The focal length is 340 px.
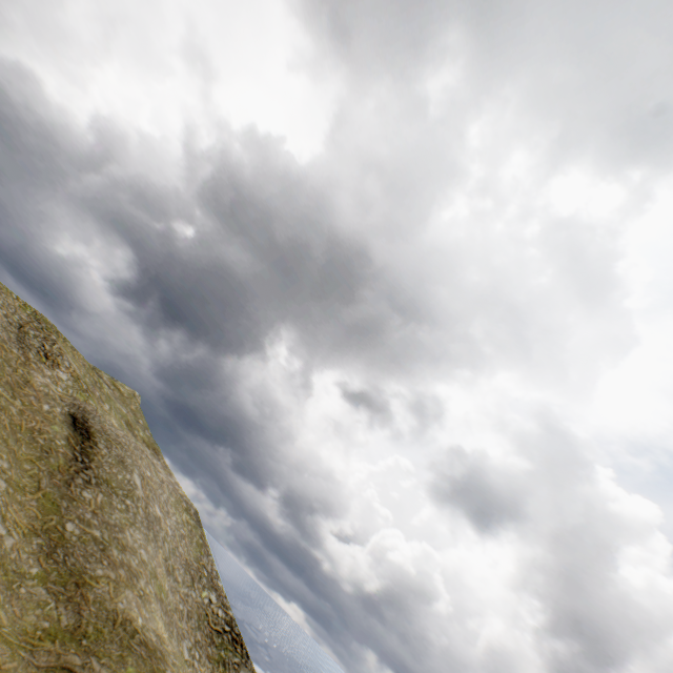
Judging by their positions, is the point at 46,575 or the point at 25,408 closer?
the point at 46,575

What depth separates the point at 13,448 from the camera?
870 inches

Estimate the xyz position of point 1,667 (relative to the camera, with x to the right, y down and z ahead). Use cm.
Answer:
(-1266, 1250, 1272)

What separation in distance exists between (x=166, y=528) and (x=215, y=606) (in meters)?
10.9

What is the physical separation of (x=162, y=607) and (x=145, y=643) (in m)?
9.12

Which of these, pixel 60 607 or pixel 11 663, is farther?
pixel 60 607

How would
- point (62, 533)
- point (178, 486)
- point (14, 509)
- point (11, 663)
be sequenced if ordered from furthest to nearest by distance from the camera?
1. point (178, 486)
2. point (62, 533)
3. point (14, 509)
4. point (11, 663)

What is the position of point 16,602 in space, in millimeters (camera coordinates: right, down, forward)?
(-14601, 12107, 15344)

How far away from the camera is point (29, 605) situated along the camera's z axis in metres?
15.9

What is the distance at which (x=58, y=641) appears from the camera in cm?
1542

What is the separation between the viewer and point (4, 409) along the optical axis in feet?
77.7

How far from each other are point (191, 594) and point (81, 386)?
25415 millimetres

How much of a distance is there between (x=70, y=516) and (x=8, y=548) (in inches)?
209

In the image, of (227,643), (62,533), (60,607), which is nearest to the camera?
(60,607)

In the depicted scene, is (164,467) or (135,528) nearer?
(135,528)

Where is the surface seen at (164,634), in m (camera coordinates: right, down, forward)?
(-10.99, 19.06, 21.52)

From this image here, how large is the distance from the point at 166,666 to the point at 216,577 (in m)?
25.5

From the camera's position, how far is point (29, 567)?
1728 centimetres

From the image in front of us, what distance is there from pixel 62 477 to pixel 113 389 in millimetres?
38719

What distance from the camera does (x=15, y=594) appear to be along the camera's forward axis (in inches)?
612

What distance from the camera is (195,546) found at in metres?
41.8

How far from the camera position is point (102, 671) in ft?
51.3

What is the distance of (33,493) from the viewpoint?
21016 millimetres
